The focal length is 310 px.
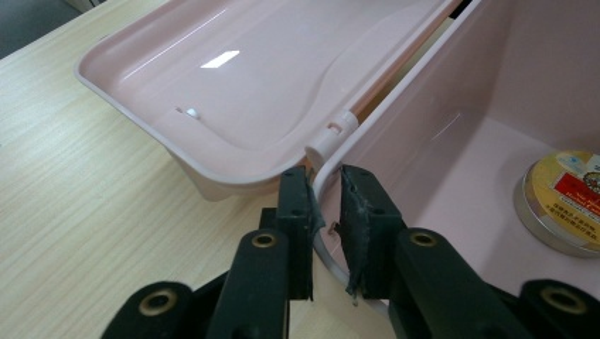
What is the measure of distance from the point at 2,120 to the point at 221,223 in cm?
24.6

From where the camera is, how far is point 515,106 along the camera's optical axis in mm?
247

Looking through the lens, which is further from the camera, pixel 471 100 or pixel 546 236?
pixel 471 100

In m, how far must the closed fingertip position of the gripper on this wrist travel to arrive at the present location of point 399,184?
0.140

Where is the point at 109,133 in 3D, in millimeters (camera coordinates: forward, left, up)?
(277, 173, 33)

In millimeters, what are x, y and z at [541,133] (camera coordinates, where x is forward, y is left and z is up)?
(249, -197, 30)

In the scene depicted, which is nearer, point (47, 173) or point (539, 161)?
point (539, 161)

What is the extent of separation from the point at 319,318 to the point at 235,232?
0.083 meters

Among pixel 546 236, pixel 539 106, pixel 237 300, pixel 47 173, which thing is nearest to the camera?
pixel 237 300

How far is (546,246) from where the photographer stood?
8.47 inches

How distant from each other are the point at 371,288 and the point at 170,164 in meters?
0.223

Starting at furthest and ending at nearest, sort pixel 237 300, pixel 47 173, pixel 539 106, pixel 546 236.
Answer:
1. pixel 47 173
2. pixel 539 106
3. pixel 546 236
4. pixel 237 300

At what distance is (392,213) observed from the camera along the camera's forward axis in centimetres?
7.5

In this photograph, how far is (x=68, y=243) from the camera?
227mm

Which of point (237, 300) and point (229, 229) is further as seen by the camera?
point (229, 229)

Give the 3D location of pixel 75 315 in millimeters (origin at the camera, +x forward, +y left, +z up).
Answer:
(202, 149, -97)

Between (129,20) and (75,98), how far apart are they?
0.403 ft

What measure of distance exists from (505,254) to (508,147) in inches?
3.65

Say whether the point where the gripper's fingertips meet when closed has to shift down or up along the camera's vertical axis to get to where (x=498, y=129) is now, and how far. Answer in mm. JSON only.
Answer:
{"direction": "up", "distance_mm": 42}

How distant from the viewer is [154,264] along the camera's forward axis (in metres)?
0.217

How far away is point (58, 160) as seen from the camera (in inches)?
10.41

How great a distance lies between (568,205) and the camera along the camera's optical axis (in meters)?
0.209

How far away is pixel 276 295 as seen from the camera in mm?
55

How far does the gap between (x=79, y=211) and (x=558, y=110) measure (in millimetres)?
376

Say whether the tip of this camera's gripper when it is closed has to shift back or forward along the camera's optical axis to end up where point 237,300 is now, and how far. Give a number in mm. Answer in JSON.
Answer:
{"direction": "back", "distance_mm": 60}

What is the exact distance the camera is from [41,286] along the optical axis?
0.212 meters

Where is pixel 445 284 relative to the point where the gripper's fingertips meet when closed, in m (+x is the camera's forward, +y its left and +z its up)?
(-0.058, -0.017, -0.013)
